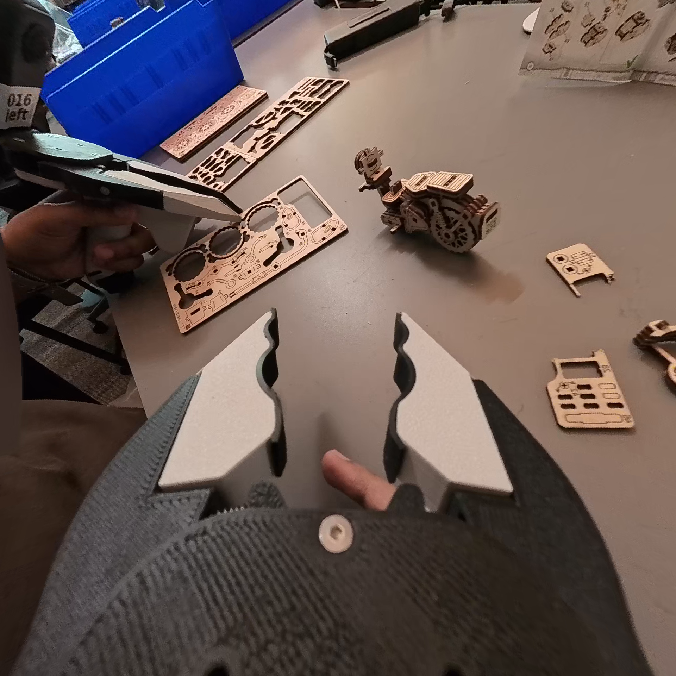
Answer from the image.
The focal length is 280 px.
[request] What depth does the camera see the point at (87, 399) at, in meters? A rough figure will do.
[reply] approximately 0.42 m
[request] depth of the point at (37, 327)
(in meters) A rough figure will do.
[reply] approximately 0.81 m
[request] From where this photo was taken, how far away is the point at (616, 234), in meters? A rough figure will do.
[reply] approximately 0.17 m
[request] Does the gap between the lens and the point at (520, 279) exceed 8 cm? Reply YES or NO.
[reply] YES
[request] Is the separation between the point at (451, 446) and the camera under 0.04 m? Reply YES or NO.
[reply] NO
